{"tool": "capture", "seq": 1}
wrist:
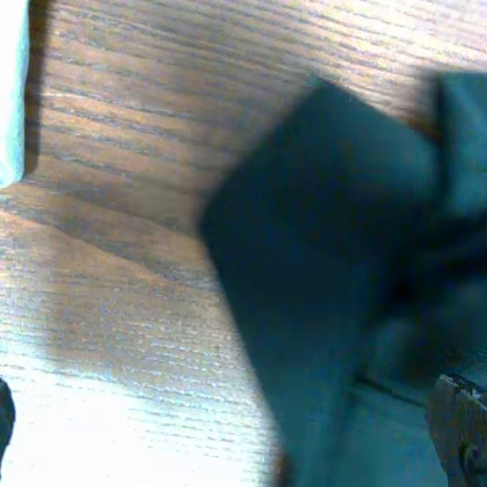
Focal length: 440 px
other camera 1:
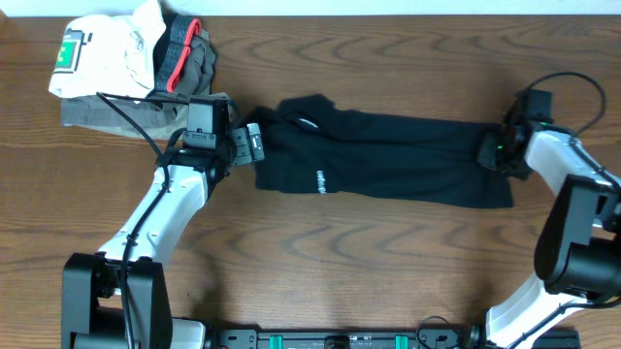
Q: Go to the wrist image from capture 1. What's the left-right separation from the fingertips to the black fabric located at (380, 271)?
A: Right 71 millimetres
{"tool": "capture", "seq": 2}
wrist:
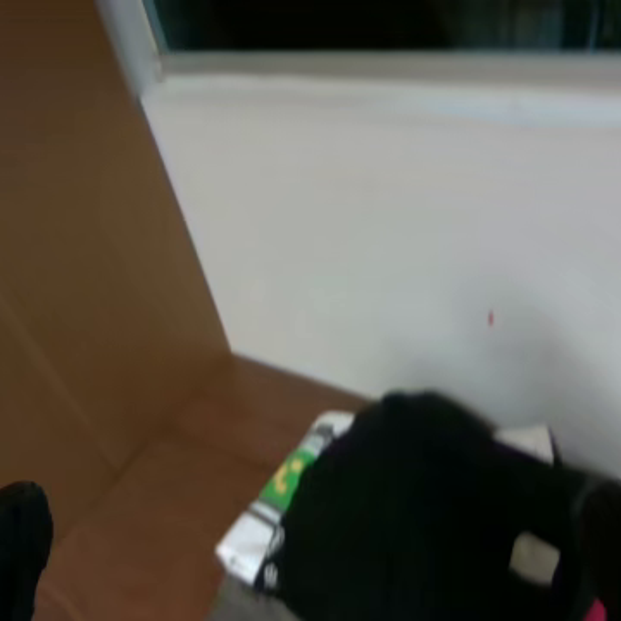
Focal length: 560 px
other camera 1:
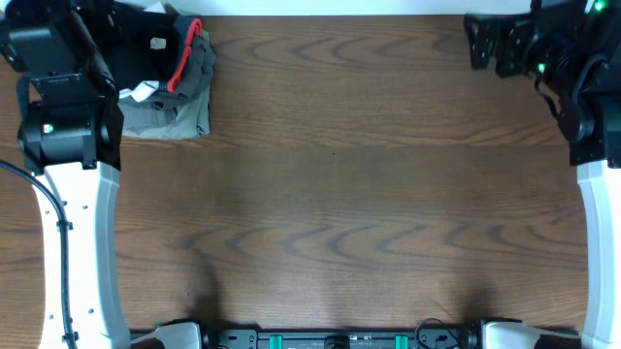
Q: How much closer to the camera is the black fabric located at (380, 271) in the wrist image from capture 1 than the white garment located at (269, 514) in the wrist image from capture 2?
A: 273 millimetres
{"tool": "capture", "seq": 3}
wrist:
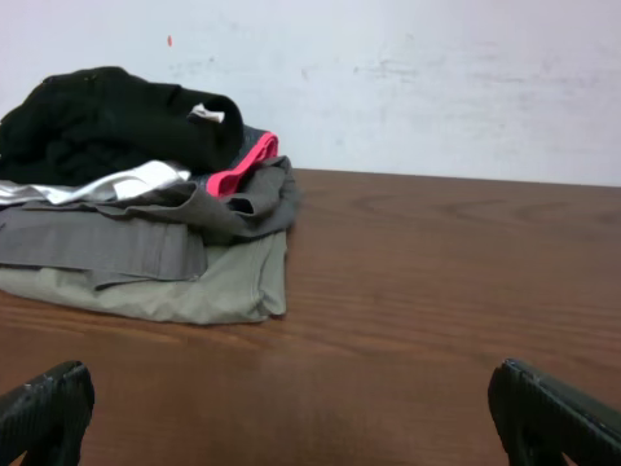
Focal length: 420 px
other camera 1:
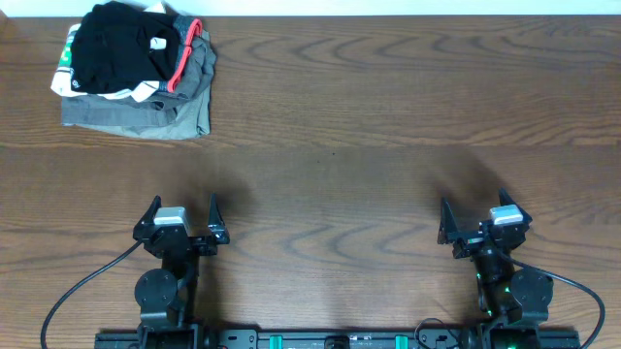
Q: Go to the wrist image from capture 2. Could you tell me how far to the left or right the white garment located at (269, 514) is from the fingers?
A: Left 40 millimetres
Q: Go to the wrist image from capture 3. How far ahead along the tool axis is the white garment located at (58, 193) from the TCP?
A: Roughly 265 millimetres
